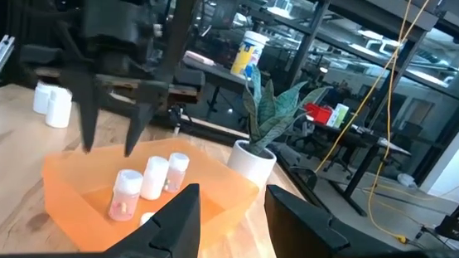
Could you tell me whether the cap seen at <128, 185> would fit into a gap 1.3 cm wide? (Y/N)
N
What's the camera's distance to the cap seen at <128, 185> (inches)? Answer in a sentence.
The camera sees the cap seen at <128, 185> at a depth of 13.0 in.
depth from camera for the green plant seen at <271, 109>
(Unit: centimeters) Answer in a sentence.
Relative to the camera, the green plant seen at <271, 109> sits at a depth of 54.5 cm.
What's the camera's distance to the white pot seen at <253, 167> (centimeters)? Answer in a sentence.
Looking through the camera, the white pot seen at <253, 167> is about 54.3 cm away.
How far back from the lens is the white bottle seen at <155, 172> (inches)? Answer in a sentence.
The white bottle seen at <155, 172> sits 15.6 in from the camera.
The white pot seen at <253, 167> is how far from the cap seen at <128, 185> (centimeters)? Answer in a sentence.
distance from the cap seen at <128, 185> to the white pot seen at <253, 167> is roughly 28.3 cm
